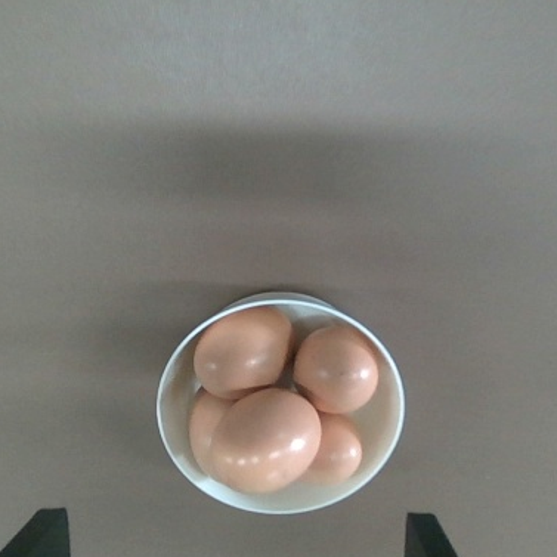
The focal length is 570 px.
Q: Compute the distance from the fingertips to the bowl at (293, 503). Tell me briefly.
A: The gap is 14.0 centimeters.
